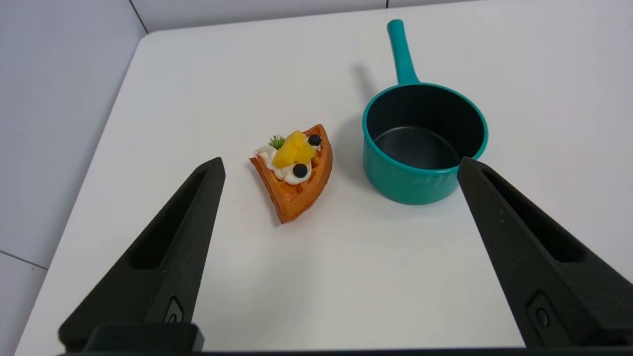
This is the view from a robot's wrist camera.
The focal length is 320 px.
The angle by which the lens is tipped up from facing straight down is 34°.
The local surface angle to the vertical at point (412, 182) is 5°.
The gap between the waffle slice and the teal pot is 0.031 metres.
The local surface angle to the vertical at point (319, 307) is 90°.
